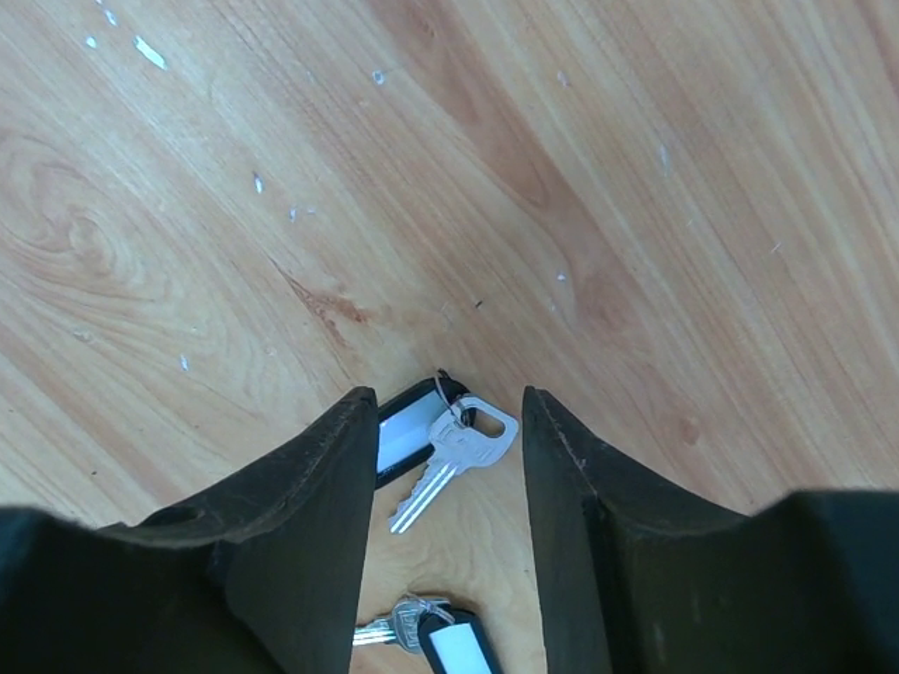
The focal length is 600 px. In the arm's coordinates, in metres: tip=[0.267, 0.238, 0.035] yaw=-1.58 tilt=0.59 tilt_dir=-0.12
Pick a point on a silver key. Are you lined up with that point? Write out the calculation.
Silver key: pixel (467, 448)
Where the gripper would land: (424, 375)
Offset right in the picture: about 0.011 m
Offset up in the picture: about -0.022 m
Picture right, in the arm's axes = (cos(yaw), sin(yaw)) = (cos(-1.58), sin(-1.58)) = (-0.009, -1.000)
Picture up, in the arm's axes = (-sin(yaw), cos(yaw)) = (1.000, -0.009)
Move = offset right * picture right + offset up * picture up = 0.011 * (-0.009, -1.000) + (-0.022) * (1.000, -0.009) = (-0.022, -0.011) m
Goal = tip + move = (0.267, 0.238) + (-0.022, -0.011) = (0.245, 0.227) m
Length of the move = sqrt((-0.022)^2 + (-0.011)^2) = 0.025 m
Lined up (within 0.02 m)? 0.025 >= 0.02, so no
